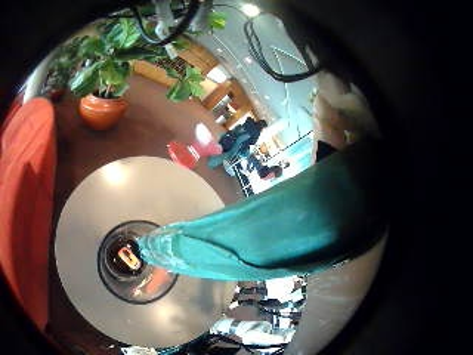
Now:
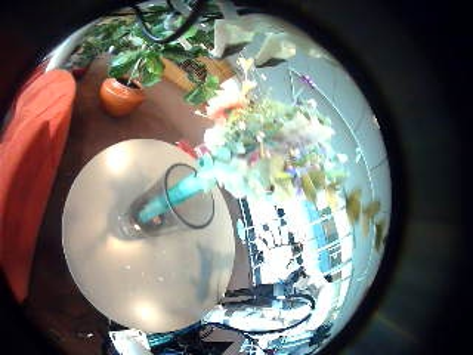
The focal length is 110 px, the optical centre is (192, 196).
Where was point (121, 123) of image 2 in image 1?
[108, 136]
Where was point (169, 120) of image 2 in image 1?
[158, 121]
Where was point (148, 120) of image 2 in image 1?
[136, 126]
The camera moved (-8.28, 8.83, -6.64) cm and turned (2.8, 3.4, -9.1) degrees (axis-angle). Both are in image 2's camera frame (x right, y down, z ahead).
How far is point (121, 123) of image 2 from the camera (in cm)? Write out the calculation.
Match in image 1: (108, 136)
Lens distortion: too large to triangulate
Estimated depth ≈ 121.0 cm
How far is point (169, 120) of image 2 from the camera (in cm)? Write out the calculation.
Match in image 1: (158, 121)
Lens distortion: too large to triangulate
Estimated depth ≈ 213.9 cm
